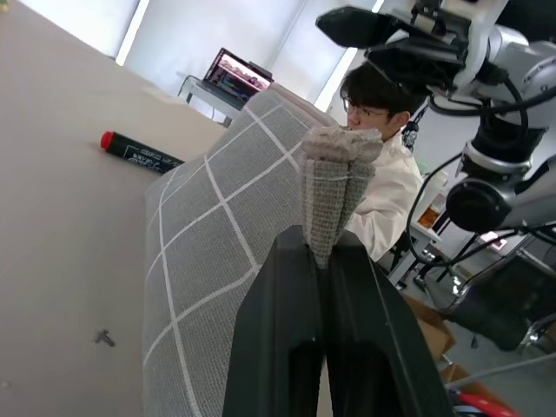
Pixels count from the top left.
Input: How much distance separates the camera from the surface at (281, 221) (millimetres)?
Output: About 150mm
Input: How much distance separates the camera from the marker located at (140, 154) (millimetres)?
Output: About 306mm
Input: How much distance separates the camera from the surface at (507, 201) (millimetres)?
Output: About 359mm
